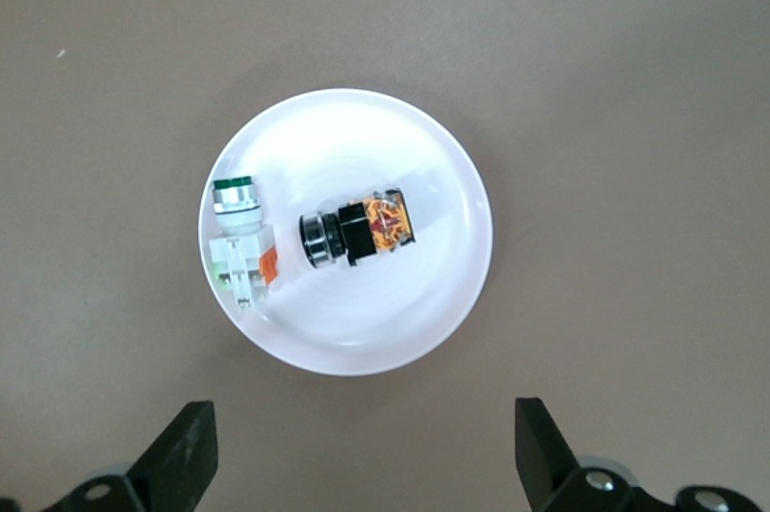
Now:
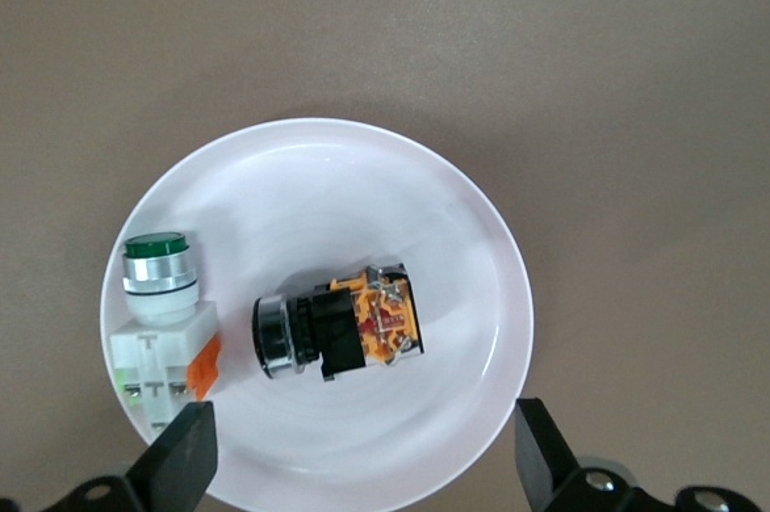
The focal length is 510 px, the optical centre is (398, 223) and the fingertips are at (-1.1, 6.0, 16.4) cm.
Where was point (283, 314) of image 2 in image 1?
[319, 224]
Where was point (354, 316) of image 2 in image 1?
[367, 219]
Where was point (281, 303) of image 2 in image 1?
[318, 217]
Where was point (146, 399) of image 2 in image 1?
[234, 283]
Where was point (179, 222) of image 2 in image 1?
[246, 169]
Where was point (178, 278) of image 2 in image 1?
[249, 202]
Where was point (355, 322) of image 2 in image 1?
[367, 223]
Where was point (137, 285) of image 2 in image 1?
[223, 207]
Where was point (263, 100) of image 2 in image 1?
[296, 82]
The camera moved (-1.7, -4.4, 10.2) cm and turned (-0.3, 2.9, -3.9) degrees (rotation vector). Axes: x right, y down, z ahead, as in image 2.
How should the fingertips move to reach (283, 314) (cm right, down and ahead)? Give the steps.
Same point in image 1: (319, 224)
Lens distortion: small
Without the rotation = (319, 224) rotated by (0.3, -2.9, 3.9) degrees = (293, 215)
Parallax in y = 215 - 314 = -99 px
Pixels from centre = 215 - 223 = -8 px
Depth = (focal length * move down - pixels from centre * move ahead) / parallax = (510 * (-4.4) - (-8) * 10.2) / (-99) = (-2244 - (-81.6)) / (-99) = -2162.4 / (-99) = 21.8 cm
Right of the camera = (x - centre x) * depth / focal length = (283 - 398) * 21.8 / 510 = -4.9 cm
Down from the camera = (y - centre y) * depth / focal length = (314 - 223) * 21.8 / 510 = 3.9 cm
Offset = (right, down, depth) - fingertips = (-4.9, 3.9, 21.8) - (-1.1, 6.0, 16.4) = (-3.8, -2.1, 5.4) cm
Between the fingers? no
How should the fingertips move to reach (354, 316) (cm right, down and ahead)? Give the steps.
Same point in image 1: (367, 219)
Lens distortion: small
Without the rotation = (367, 219) rotated by (0.3, -2.9, 3.9) degrees = (341, 213)
Parallax in y = 213 - 316 = -103 px
Pixels from centre = 213 - 223 = -10 px
Depth = (focal length * move down - pixels from centre * move ahead) / parallax = (510 * (-4.4) - (-10) * 10.2) / (-103) = (-2244 - (-102)) / (-103) = -2142 / (-103) = 20.8 cm
Right of the camera = (x - centre x) * depth / focal length = (354 - 398) * 20.8 / 510 = -1.8 cm
Down from the camera = (y - centre y) * depth / focal length = (316 - 223) * 20.8 / 510 = 3.8 cm
Offset = (right, down, depth) - fingertips = (-1.8, 3.8, 20.8) - (-1.1, 6.0, 16.4) = (-0.7, -2.2, 4.4) cm
Between the fingers? no
